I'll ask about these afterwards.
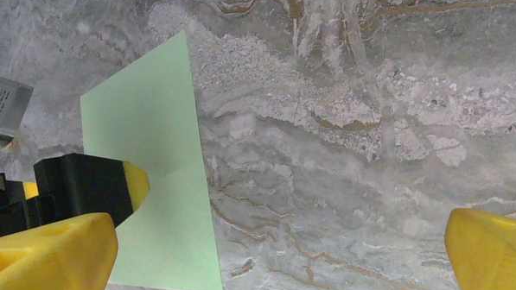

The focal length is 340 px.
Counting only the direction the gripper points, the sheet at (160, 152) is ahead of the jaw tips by 17 centimeters.
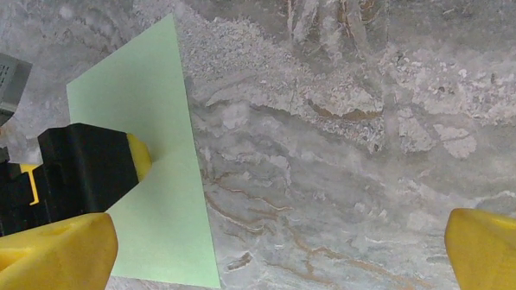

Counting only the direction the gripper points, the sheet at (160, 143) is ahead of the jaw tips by 15 centimeters.
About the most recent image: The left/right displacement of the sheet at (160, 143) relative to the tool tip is 9 centimeters to the left.
